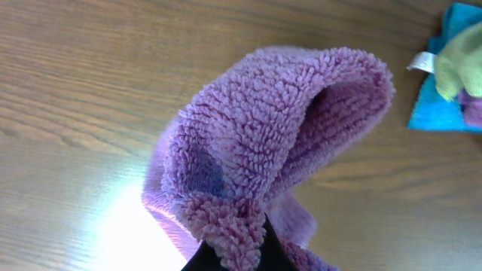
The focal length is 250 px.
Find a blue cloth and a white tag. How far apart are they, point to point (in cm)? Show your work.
Blue cloth: pixel (437, 116), depth ≈ 28.9 cm
White tag: pixel (422, 63), depth ≈ 29.5 cm
Difference in the image plane ≈ 6.6 cm
Depth difference = 29.5 - 28.9 = 0.6 cm
Distance = sqrt(difference in the image plane^2 + depth difference^2) = sqrt(6.6^2 + 0.6^2) = 6.6 cm
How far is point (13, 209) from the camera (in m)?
0.34
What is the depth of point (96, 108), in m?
0.33
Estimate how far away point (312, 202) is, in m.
0.32
